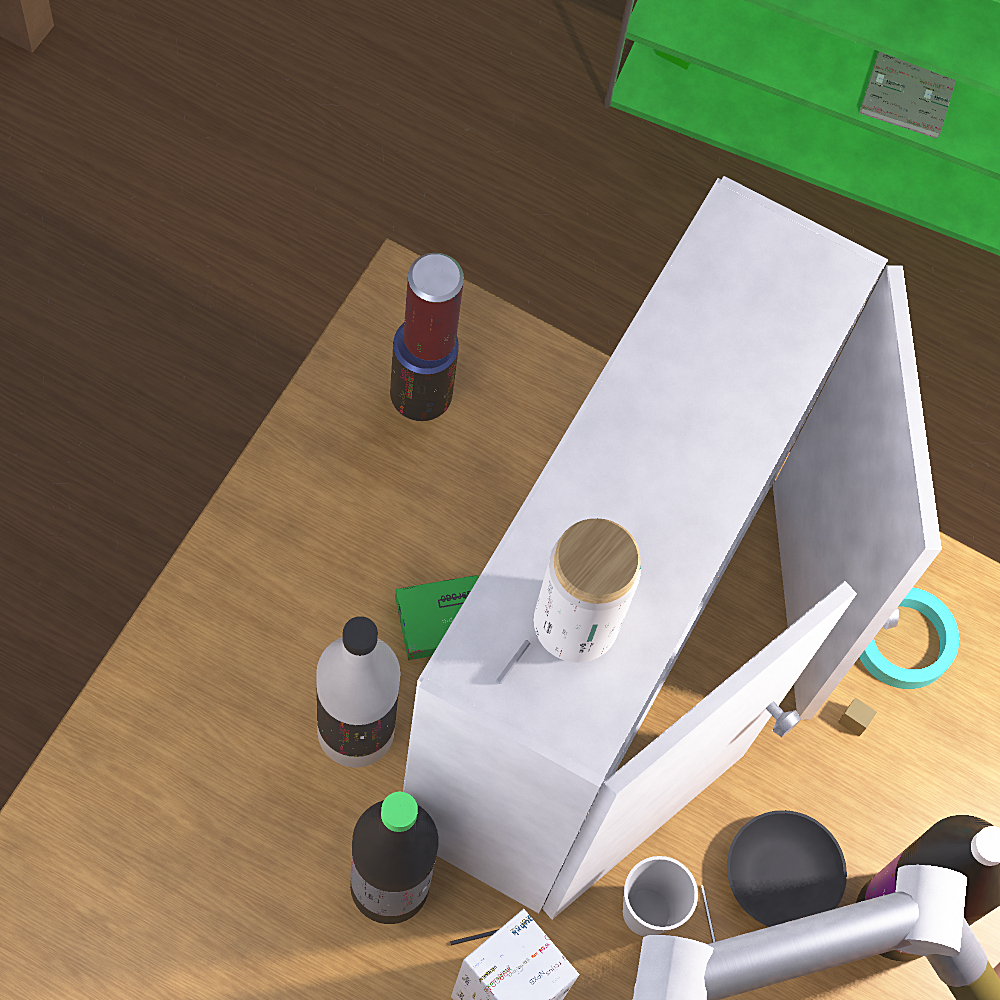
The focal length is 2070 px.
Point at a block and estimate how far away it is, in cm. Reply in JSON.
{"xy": [857, 717], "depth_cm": 205.8}
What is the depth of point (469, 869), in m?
1.984
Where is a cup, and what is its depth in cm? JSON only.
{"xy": [658, 896], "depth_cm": 200.3}
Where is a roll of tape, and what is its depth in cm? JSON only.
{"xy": [946, 645], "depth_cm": 210.3}
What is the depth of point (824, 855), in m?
2.023
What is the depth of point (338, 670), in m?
1.833
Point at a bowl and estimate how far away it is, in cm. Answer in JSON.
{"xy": [785, 867], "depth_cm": 202.3}
